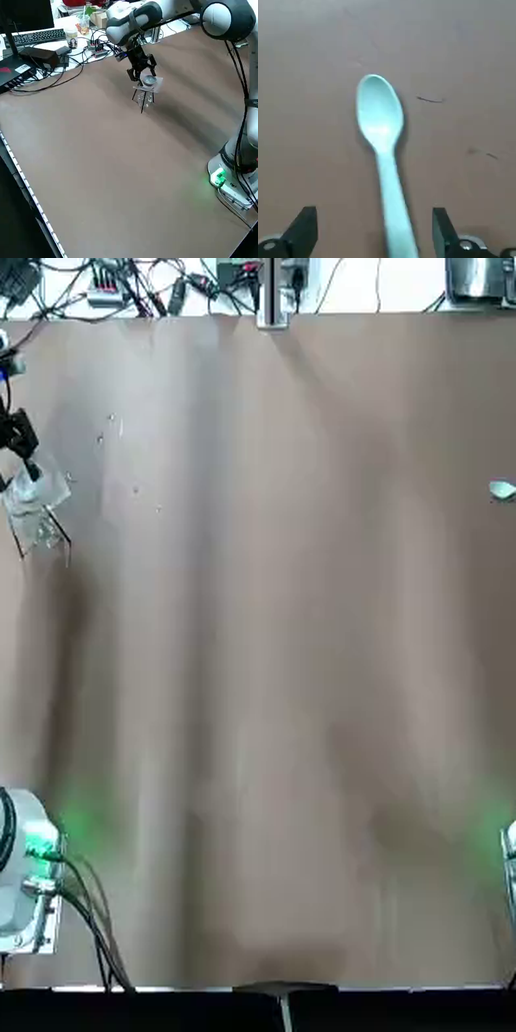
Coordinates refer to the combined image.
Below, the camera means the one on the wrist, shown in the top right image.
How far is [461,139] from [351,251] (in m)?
0.13

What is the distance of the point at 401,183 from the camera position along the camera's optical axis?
19.5cm

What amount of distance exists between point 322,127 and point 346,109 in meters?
0.03

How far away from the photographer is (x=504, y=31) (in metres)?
0.17

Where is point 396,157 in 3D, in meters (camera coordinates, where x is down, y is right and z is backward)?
(0.022, 0.007, -0.195)

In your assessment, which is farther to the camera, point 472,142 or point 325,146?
point 325,146

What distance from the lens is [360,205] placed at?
20.4 centimetres

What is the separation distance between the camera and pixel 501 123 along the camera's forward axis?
17.7 centimetres

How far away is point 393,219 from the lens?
0.19 m

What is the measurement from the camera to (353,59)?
7.73 inches

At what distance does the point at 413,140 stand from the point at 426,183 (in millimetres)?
34

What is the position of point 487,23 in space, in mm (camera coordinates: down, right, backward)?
(-73, 70, -173)

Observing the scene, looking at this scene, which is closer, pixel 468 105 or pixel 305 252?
pixel 305 252

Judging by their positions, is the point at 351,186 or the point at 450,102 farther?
the point at 351,186

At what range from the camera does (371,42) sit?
7.56 inches

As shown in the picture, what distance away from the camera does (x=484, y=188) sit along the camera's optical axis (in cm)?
18.2

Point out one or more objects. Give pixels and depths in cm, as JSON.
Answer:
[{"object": "small spoon", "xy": [383, 137], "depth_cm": 18.8}]

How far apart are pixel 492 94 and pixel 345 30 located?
12.0cm
